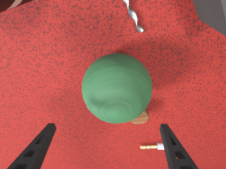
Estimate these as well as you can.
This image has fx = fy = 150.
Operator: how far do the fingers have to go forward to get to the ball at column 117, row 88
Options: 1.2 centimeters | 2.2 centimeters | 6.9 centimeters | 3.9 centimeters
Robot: 2.2 centimeters
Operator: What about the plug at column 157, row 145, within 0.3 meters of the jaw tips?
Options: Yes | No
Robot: Yes
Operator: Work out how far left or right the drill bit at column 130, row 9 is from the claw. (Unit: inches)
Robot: right 0.6 inches
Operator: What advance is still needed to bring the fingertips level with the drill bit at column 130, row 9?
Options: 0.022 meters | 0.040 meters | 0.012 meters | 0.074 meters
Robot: 0.074 meters
